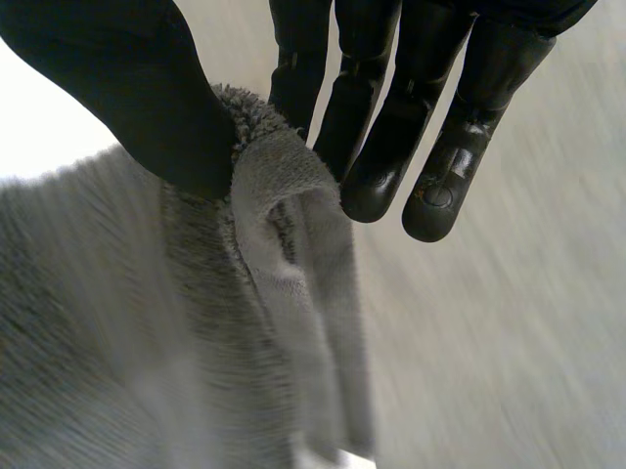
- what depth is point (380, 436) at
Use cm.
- 62.1 cm
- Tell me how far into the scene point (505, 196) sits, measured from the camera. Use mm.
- 542 mm
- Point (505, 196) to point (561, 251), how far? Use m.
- 0.107 m
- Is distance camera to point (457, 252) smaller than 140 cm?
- yes
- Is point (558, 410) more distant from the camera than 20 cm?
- yes
